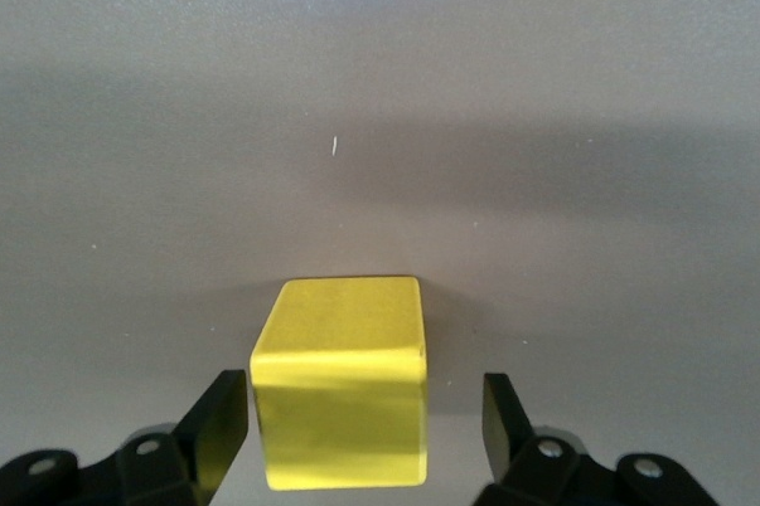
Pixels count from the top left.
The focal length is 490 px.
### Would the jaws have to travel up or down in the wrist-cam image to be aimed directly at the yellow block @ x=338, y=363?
up

